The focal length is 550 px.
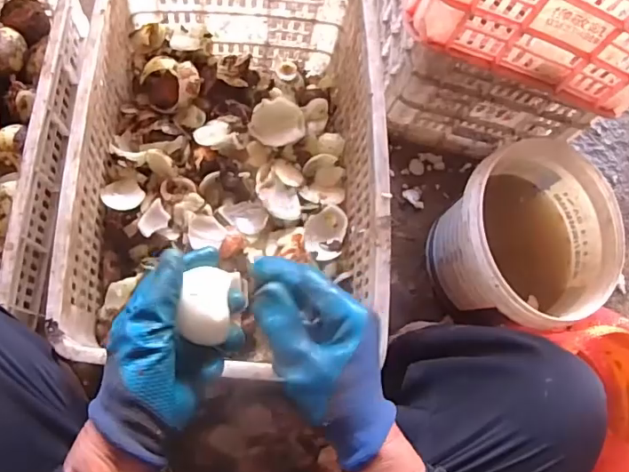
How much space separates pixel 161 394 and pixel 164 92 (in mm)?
452

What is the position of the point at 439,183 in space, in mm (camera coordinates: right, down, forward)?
(188, -78, 797)

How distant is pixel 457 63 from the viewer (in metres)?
0.623

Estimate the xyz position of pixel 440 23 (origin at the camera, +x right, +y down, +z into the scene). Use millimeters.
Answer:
(143, -227, 551)

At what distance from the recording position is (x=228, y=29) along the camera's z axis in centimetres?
70.4

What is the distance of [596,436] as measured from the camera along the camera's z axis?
369 millimetres

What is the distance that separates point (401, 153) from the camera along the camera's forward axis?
824 millimetres

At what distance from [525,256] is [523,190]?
9.1cm

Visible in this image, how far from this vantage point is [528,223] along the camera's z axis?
2.322 feet

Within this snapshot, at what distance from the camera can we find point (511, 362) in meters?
0.432

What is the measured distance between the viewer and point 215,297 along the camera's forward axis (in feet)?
1.177

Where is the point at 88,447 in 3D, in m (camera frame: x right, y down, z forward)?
(-0.141, 0.136, 0.310)

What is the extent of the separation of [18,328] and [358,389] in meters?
0.266

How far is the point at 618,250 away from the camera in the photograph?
589 millimetres

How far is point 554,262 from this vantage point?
686 mm
